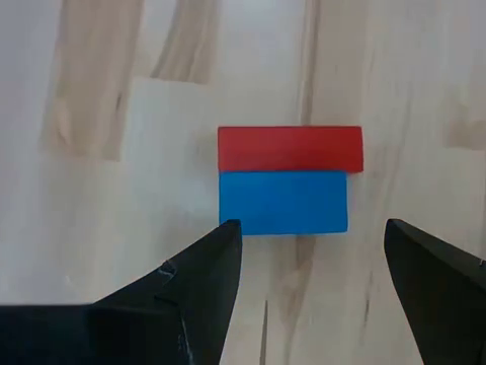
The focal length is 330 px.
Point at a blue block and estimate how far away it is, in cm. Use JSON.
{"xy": [286, 202], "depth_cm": 15.3}
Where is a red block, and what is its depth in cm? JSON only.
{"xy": [256, 148], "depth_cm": 16.6}
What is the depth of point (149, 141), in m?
0.178
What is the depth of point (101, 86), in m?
0.178
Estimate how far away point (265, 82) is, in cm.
18.6
